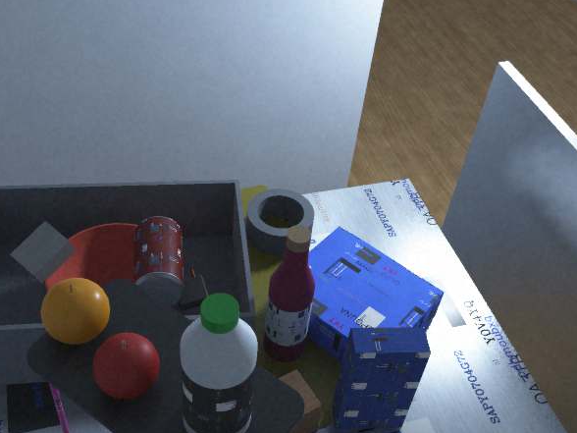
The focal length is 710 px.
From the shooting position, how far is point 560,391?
115.8cm

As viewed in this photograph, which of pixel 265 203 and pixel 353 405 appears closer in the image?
pixel 353 405

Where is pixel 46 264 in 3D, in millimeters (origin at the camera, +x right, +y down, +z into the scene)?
(-324, 64, 947)

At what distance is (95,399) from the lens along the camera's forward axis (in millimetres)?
660

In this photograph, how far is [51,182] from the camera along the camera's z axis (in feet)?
4.544

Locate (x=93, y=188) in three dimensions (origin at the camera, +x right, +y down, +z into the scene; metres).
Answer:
(-0.289, -0.042, 1.048)

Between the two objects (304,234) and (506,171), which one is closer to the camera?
(304,234)

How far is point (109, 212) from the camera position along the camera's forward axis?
108.8cm

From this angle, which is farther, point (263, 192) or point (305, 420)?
point (263, 192)

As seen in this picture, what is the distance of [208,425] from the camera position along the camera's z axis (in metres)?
0.612

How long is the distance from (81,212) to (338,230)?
0.396 meters

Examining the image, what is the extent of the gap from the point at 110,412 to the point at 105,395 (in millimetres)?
20

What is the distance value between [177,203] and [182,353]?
1.790ft

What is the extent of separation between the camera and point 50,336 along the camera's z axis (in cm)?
70.5

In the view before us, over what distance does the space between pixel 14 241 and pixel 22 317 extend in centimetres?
14.9

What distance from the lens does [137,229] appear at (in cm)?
97.9

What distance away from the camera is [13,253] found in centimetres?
95.0
